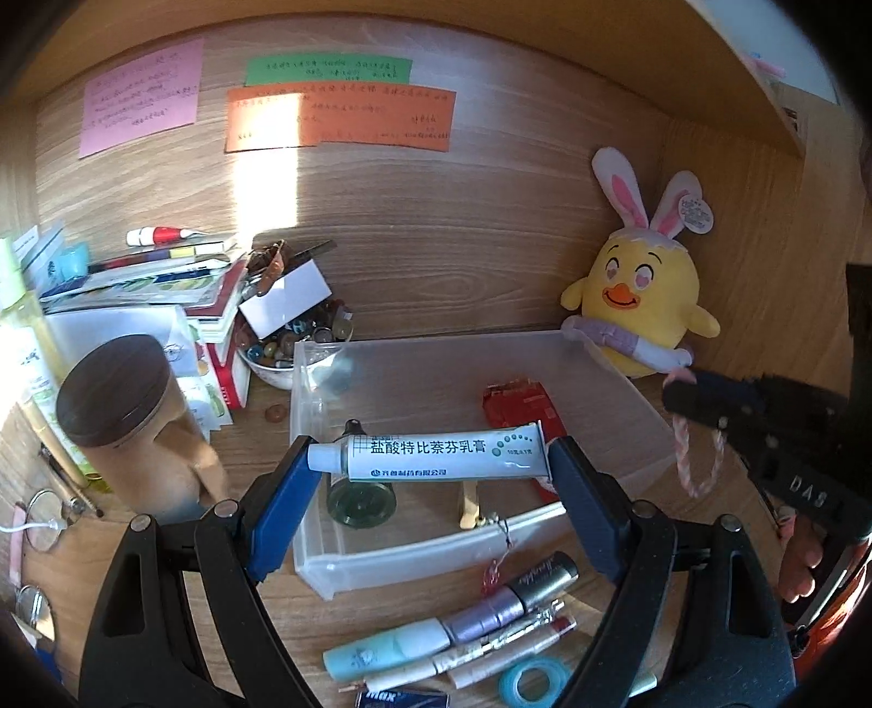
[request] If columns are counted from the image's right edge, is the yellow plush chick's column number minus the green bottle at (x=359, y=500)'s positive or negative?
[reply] negative
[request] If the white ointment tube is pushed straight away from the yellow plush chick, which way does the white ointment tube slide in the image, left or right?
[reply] left
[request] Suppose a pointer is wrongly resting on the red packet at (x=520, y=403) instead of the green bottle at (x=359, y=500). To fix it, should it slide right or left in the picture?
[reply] left
